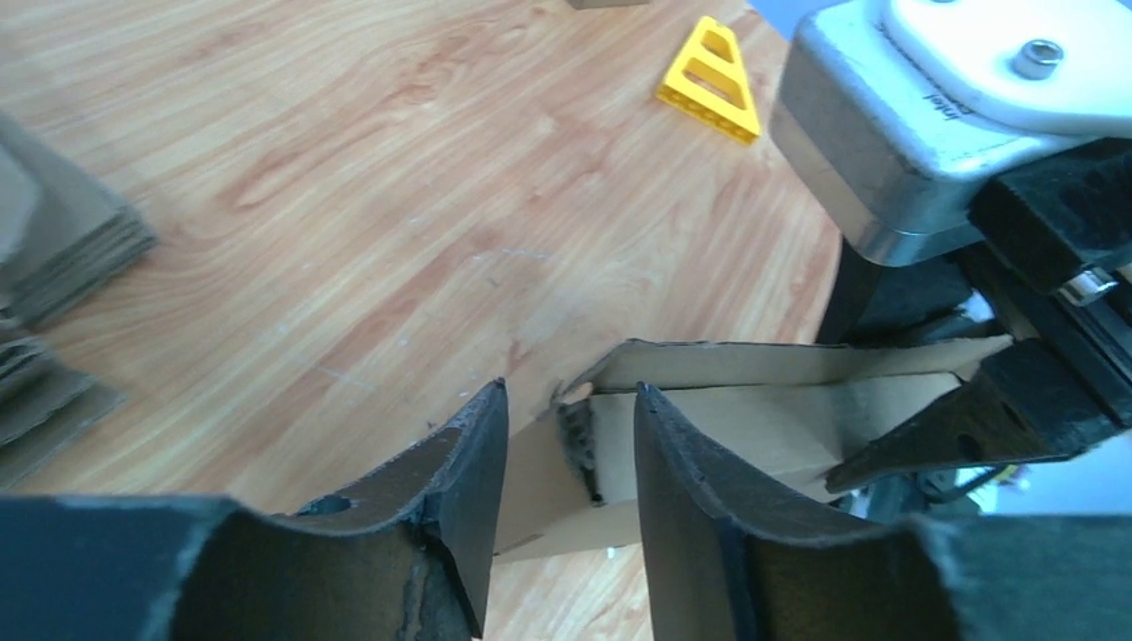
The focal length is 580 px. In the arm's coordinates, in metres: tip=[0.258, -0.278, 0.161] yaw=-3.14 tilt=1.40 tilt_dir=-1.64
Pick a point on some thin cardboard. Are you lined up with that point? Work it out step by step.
Thin cardboard: pixel (796, 403)
Going straight down, the gripper lands at: (541, 418)
Offset right in the picture ≈ 0.091 m
Offset up in the picture ≈ 0.016 m
Picture right, in the arm's axes = (cos(yaw), sin(yaw)) = (cos(-3.14), sin(-3.14)) = (-1.000, -0.002)
Picture up, in the arm's axes = (-sin(yaw), cos(yaw)) = (0.002, -1.000)
Move = offset right × picture right + offset up × picture up = 0.091 × (-1.000, -0.002) + 0.016 × (0.002, -1.000) = (-0.091, -0.016) m
Goal = tip + move = (0.258, -0.278) + (-0.091, -0.016) = (0.167, -0.294) m
Distance to move = √((-0.091)² + (-0.016)²) = 0.092 m
Lined up (within 0.02 m)? 0.092 ≥ 0.02, so no
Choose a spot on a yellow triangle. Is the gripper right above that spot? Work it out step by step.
Yellow triangle: pixel (705, 67)
Going straight down, the gripper lands at: (541, 418)
Offset right in the picture ≈ 0.178 m
Offset up in the picture ≈ 0.381 m
Picture right, in the arm's axes = (cos(yaw), sin(yaw)) = (cos(-3.14), sin(-3.14)) = (-1.000, -0.002)
Picture up, in the arm's axes = (-sin(yaw), cos(yaw)) = (0.002, -1.000)
Move = offset right × picture right + offset up × picture up = 0.178 × (-1.000, -0.002) + 0.381 × (0.002, -1.000) = (-0.177, -0.381) m
Goal = tip + move = (0.258, -0.278) + (-0.177, -0.381) = (0.081, -0.659) m
Distance to move = √((-0.177)² + (-0.381)²) = 0.420 m
Lined up (within 0.02 m)? 0.420 ≥ 0.02, so no
